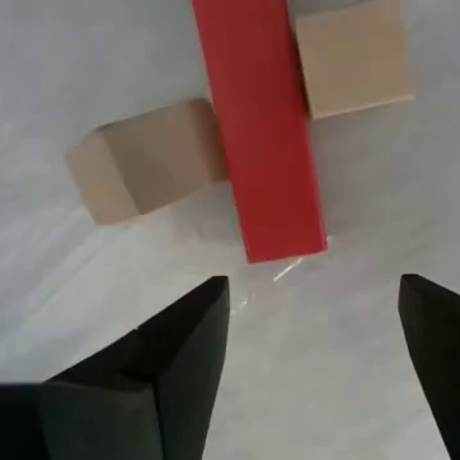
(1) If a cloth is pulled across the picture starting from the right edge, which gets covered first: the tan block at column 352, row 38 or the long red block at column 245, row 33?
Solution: the tan block
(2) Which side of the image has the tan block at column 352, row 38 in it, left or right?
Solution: right
